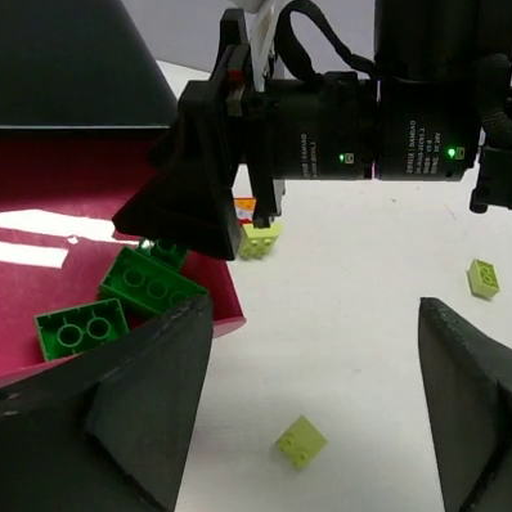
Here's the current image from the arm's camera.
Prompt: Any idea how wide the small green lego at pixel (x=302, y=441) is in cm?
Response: 3.4 cm.

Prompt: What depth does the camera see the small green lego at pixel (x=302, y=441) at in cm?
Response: 41.2 cm.

